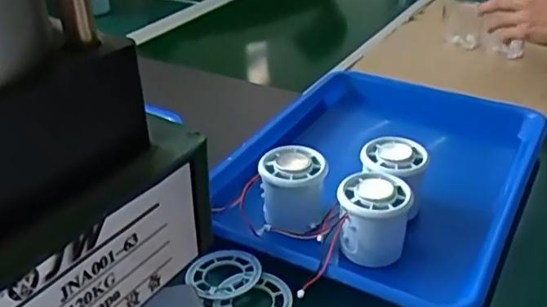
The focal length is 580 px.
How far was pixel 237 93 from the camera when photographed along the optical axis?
0.741 metres

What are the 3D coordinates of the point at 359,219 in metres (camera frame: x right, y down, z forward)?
(0.065, 0.050, 0.436)

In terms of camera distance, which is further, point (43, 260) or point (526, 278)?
point (526, 278)

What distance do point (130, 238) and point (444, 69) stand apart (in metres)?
0.878

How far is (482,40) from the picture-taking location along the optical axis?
2.764 ft

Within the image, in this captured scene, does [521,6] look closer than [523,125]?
No

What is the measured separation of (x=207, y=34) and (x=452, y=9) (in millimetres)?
580

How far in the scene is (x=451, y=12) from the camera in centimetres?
89.7

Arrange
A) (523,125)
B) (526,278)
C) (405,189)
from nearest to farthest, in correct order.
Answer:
1. (405,189)
2. (523,125)
3. (526,278)

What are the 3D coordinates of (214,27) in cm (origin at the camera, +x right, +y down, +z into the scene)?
(-13.2, -28.0, 128.6)

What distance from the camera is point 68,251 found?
0.378ft

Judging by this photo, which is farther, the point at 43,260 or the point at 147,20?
the point at 147,20

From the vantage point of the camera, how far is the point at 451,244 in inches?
19.51

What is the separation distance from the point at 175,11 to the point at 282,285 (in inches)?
31.21

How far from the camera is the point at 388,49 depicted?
3.107 feet

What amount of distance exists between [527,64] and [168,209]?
2.708 feet

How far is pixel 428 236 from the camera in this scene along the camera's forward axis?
1.638ft

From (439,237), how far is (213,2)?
839mm

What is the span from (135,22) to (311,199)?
816mm

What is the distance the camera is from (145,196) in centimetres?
13.2

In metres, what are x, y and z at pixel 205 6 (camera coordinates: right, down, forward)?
(-0.137, -0.297, 1.166)

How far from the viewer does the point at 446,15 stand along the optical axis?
0.891 meters

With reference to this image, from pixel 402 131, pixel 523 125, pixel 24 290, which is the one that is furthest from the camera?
pixel 402 131
